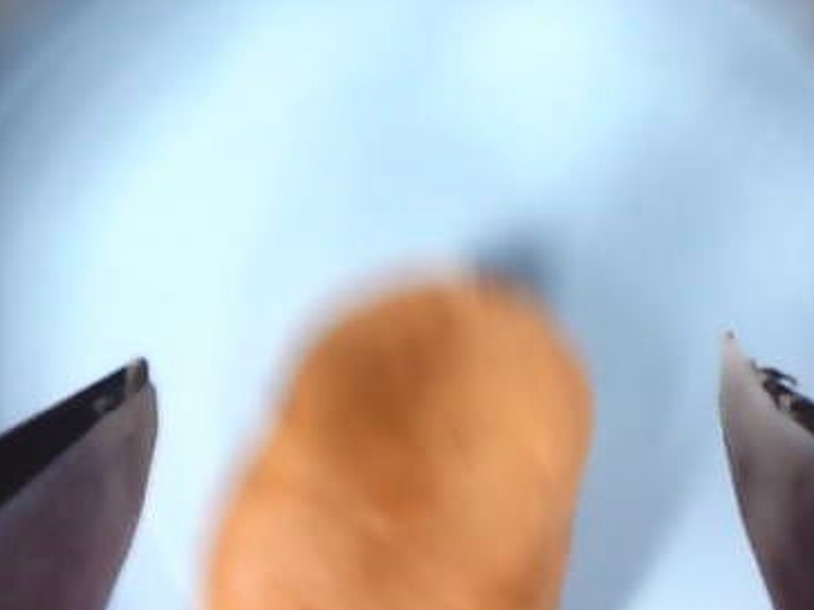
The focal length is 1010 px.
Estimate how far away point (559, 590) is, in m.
0.16
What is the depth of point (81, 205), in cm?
21.1
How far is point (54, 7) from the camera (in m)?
0.20
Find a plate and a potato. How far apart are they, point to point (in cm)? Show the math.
Plate: at (447, 84), depth ≈ 21.1 cm
Potato: at (404, 510), depth ≈ 15.2 cm
Gap across the image ≈ 7.1 cm
Depth gap = 21.1 - 15.2 = 5.9 cm
Total distance = sqrt(gap across the image^2 + depth gap^2) = sqrt(7.1^2 + 5.9^2) = 9.2 cm
